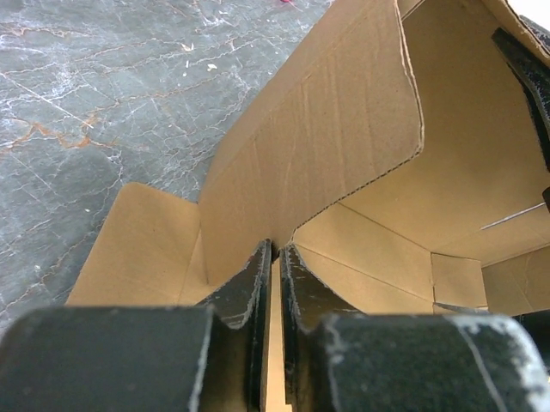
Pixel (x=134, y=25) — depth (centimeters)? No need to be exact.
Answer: 26 cm
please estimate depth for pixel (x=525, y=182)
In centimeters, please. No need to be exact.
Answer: 26 cm
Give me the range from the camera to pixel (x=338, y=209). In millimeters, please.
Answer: 308 mm
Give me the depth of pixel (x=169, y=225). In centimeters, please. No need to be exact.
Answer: 21 cm
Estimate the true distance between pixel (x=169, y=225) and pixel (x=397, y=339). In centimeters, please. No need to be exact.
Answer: 19 cm
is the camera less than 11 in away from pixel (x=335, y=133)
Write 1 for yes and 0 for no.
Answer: 1
